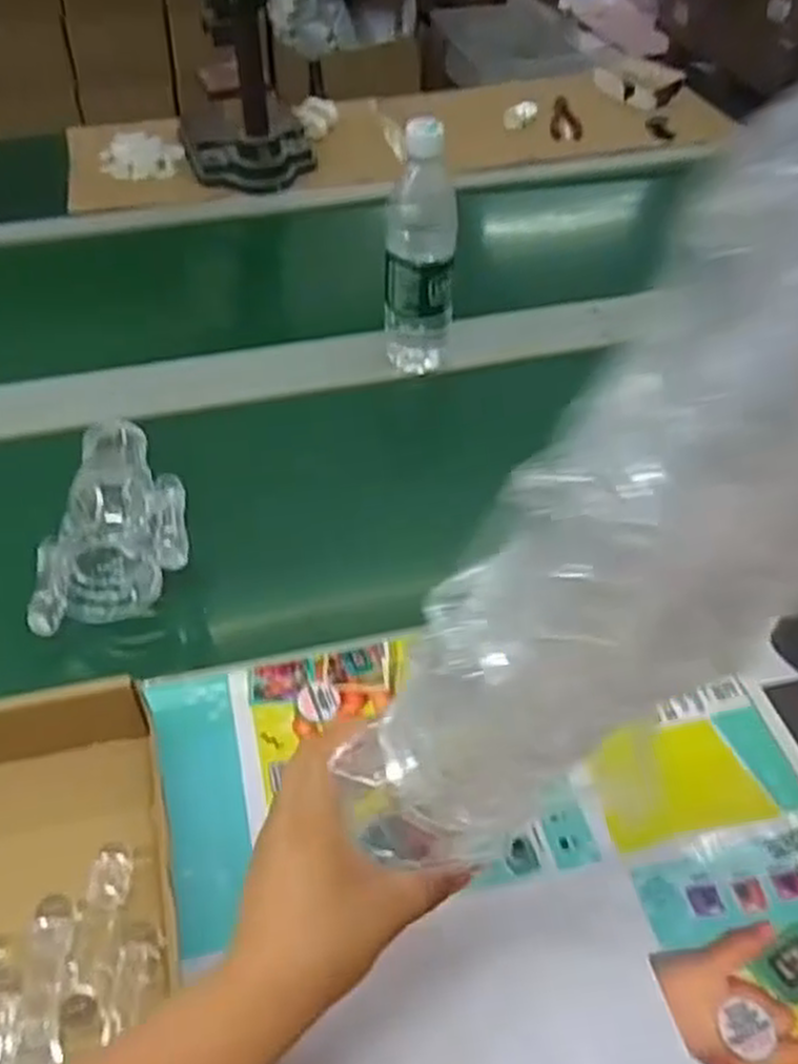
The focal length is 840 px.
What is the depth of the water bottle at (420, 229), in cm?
75.8
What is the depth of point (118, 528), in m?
0.627
